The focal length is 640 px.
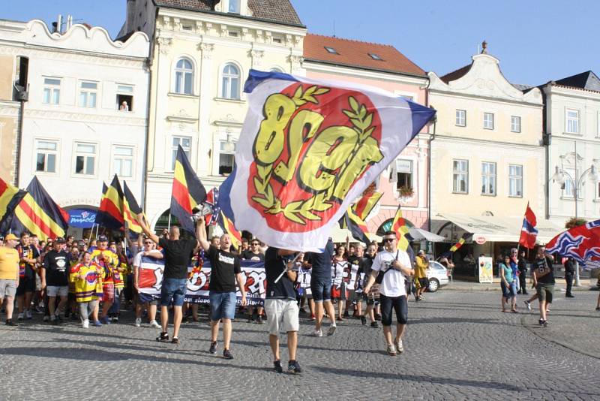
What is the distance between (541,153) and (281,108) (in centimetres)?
3311

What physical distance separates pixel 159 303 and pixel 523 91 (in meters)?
33.8

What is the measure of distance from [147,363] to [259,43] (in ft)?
81.8

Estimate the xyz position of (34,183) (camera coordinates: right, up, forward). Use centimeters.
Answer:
(-722, 46, 1738)

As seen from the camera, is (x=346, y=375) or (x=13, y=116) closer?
(x=346, y=375)

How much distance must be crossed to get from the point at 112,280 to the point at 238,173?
19.4 feet

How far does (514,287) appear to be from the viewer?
16.6 metres

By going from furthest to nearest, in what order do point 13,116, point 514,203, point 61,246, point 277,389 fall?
point 514,203, point 13,116, point 61,246, point 277,389

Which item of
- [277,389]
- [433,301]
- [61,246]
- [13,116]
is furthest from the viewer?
[13,116]

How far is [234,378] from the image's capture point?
7.91 metres

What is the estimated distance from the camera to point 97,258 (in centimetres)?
1296

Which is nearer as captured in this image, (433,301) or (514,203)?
(433,301)

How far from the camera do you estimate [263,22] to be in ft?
103

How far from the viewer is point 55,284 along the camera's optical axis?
13.2 metres

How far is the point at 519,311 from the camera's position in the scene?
17.1 m

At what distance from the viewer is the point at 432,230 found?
34906mm

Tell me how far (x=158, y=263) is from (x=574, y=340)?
823 centimetres

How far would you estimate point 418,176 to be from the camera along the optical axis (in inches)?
1387

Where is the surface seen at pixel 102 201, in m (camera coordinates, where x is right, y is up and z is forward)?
(-5.13, -0.03, 16.59)

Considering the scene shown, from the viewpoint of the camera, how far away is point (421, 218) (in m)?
34.9

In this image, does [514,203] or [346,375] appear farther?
[514,203]

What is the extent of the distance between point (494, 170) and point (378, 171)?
3058 centimetres

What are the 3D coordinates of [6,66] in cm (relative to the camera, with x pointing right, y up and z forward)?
(-1278, 583, 2784)
